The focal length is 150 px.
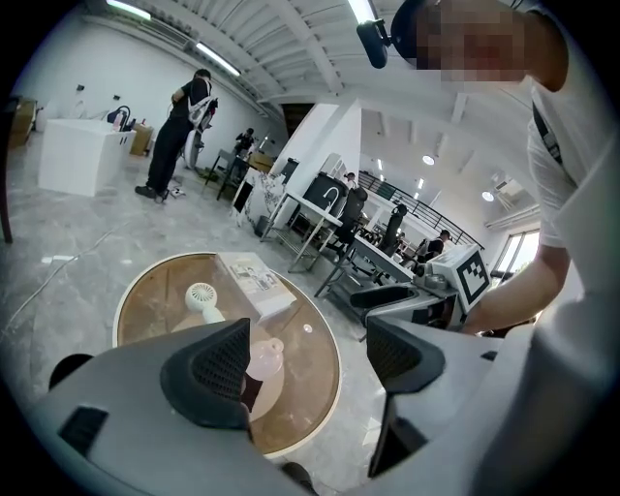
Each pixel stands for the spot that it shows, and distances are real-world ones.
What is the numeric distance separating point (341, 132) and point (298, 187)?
116.7 centimetres

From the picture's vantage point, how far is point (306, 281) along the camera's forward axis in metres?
1.728

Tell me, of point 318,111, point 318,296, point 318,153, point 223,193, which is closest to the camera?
point 318,296

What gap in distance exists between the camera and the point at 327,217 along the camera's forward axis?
1.541m

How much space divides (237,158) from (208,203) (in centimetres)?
97.8

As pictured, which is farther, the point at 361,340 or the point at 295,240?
the point at 295,240

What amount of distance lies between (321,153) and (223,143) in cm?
374.8

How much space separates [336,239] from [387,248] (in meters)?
0.827

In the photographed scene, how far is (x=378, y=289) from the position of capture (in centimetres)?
22.3

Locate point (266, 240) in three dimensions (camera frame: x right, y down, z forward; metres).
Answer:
(-0.660, -0.101, 2.133)

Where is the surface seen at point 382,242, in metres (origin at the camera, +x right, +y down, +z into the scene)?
(0.937, -0.063, 1.811)

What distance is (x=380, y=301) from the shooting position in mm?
218

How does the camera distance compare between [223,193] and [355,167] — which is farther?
[355,167]

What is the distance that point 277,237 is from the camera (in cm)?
243.8

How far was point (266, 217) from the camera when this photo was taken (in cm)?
219.6

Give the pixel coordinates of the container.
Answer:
(263, 358)

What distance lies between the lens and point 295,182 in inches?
81.68

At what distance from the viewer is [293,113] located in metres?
3.018
